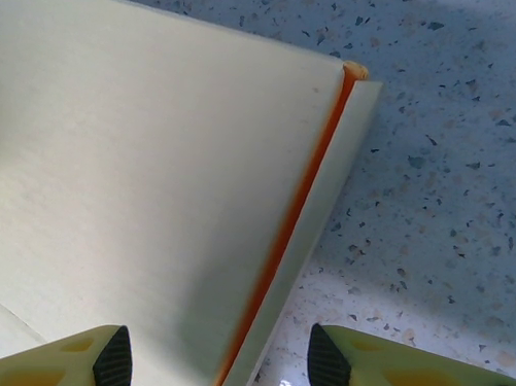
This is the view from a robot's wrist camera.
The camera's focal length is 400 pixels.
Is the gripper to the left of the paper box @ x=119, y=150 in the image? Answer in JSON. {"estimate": false}
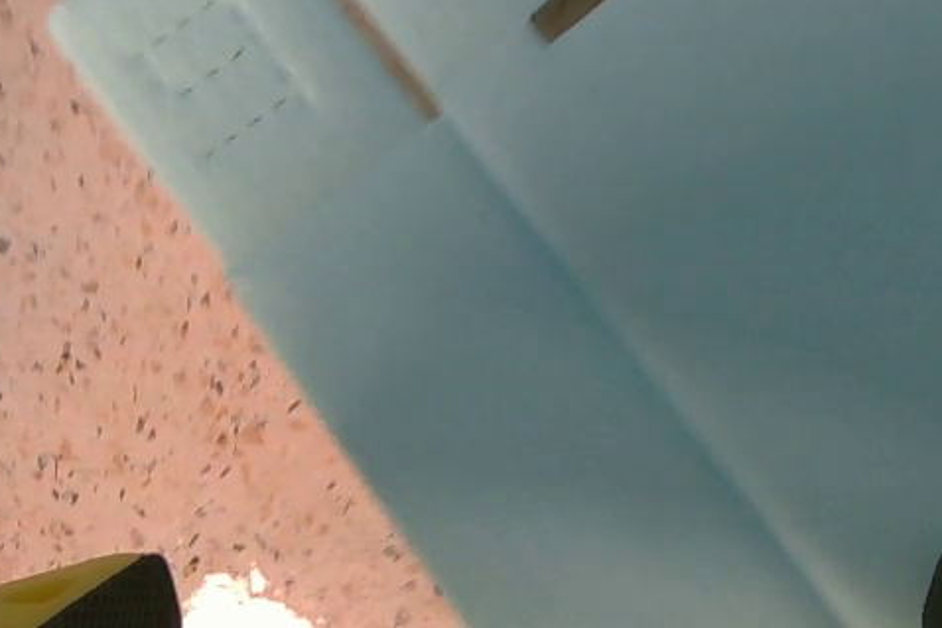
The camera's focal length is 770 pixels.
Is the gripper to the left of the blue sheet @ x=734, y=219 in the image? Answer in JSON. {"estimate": true}
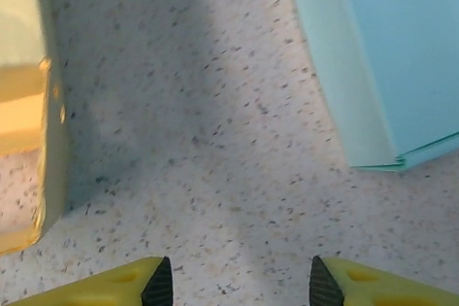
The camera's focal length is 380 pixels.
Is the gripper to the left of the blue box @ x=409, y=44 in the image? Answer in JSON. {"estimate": true}
